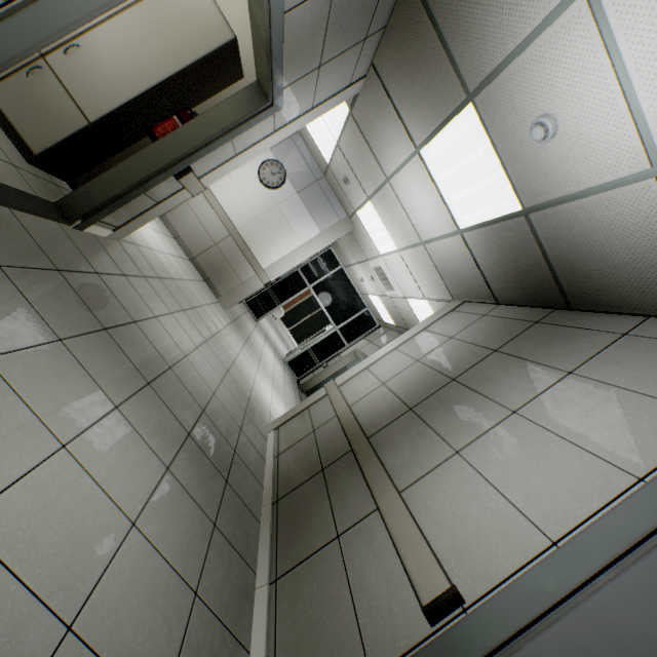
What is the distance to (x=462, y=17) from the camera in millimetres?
2254

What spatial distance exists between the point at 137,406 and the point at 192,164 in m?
2.31

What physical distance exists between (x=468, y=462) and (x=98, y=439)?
7.09ft

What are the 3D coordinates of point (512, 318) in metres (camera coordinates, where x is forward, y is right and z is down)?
(3.45, 1.94, -0.10)

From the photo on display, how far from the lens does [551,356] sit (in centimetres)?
256

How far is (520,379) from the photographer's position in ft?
8.32

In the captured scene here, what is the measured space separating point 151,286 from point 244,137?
1.94 meters

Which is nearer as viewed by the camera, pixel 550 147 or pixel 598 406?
pixel 598 406

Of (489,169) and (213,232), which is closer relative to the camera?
(489,169)

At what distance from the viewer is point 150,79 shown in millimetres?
2854

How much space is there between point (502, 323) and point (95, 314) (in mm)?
3703

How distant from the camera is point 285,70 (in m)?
2.66

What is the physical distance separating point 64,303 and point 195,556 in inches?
69.8

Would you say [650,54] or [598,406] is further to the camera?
[598,406]

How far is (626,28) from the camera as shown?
157 cm

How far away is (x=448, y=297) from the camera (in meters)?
5.03

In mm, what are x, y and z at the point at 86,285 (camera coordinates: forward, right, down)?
(2523, -1857, -327)

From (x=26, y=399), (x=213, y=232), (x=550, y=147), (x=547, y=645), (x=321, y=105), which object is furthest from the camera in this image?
(x=213, y=232)

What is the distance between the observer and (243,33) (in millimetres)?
3447

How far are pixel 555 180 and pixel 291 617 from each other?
330cm

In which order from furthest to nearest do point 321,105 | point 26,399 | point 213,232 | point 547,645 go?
1. point 213,232
2. point 321,105
3. point 26,399
4. point 547,645

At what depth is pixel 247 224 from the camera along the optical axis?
268 inches

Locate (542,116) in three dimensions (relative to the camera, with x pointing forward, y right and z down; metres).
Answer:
(2.13, 1.39, -1.37)
